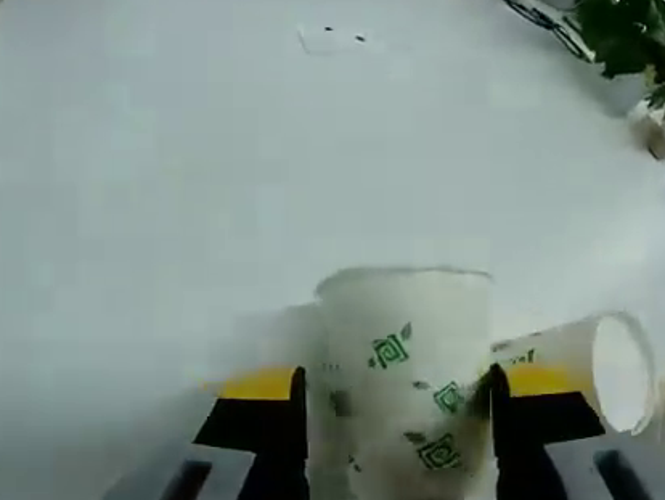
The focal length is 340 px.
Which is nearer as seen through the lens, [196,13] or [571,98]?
[196,13]

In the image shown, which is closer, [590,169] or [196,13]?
[196,13]

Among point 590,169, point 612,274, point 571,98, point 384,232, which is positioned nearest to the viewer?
point 384,232

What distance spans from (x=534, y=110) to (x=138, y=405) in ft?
1.570

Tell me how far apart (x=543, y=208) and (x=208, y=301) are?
27.7 centimetres

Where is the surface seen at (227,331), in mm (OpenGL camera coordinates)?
(-54, -42, -162)

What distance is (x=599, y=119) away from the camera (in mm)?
421

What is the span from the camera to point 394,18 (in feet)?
1.202

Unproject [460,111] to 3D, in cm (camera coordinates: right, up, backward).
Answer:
(12.2, 13.4, -29.4)

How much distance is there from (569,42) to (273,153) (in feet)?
2.887

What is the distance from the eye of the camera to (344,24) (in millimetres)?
325

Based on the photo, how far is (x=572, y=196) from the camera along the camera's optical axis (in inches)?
11.14

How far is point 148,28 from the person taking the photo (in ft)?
0.824

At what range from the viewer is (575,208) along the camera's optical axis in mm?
275

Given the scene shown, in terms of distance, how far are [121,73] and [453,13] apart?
1.678ft

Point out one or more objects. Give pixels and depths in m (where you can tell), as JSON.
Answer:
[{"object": "white paper cup", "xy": [405, 388]}, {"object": "white table", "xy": [164, 180], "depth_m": 0.190}, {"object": "potted plant", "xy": [652, 26], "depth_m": 0.270}]

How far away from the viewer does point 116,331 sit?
0.480ft

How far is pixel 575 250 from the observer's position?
0.811 feet
